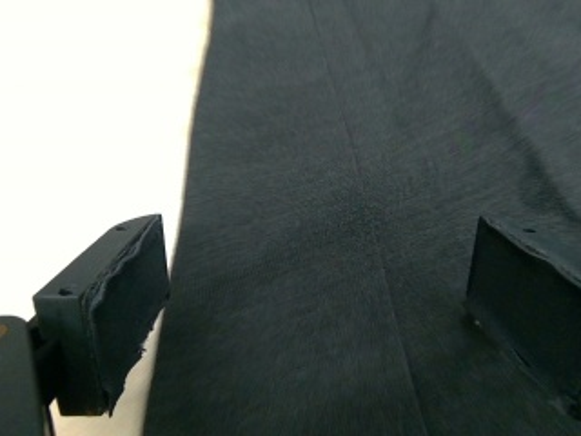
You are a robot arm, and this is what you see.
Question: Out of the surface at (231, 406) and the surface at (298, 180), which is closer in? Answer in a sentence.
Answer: In the comparison between the surface at (231, 406) and the surface at (298, 180), the closer to the camera is the surface at (231, 406).

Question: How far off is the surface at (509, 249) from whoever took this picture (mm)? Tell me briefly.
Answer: The camera is separated from the surface at (509, 249) by 85mm.

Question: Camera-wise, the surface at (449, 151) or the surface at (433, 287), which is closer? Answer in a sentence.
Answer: Of the surface at (449, 151) and the surface at (433, 287), the camera is closer to the surface at (433, 287).

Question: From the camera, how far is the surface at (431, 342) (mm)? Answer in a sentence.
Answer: Along the camera's viewing axis, the surface at (431, 342) is 104mm out.

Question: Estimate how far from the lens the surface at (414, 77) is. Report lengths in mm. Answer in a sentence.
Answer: The camera sees the surface at (414, 77) at a depth of 179mm.

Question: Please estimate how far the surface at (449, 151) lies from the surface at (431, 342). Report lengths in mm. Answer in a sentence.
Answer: The estimated distance from the surface at (431, 342) to the surface at (449, 151) is 83mm.

